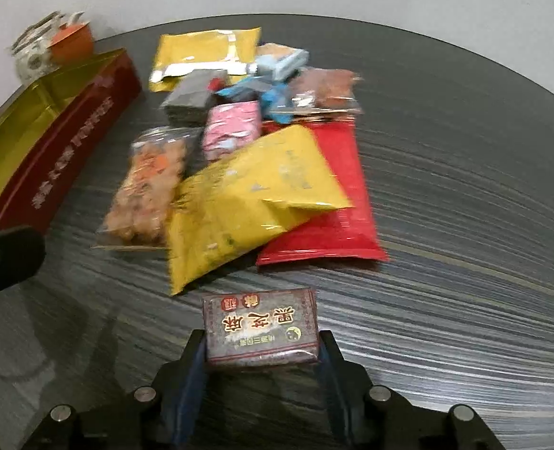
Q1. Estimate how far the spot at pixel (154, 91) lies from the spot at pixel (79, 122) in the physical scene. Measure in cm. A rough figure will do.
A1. 9 cm

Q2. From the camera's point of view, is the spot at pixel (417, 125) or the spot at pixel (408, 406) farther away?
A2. the spot at pixel (417, 125)

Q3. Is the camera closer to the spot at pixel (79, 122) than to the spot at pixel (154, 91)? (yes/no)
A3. yes

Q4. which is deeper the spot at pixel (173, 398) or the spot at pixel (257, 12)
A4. the spot at pixel (257, 12)

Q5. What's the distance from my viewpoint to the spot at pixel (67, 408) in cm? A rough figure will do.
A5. 5 cm

